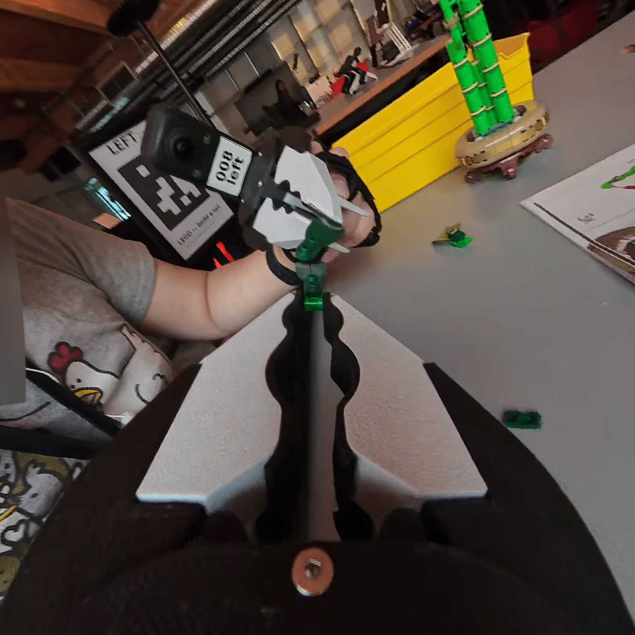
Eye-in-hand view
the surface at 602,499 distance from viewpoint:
150mm.
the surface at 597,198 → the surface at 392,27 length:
2028mm.
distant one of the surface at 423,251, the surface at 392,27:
The surface at 392,27.
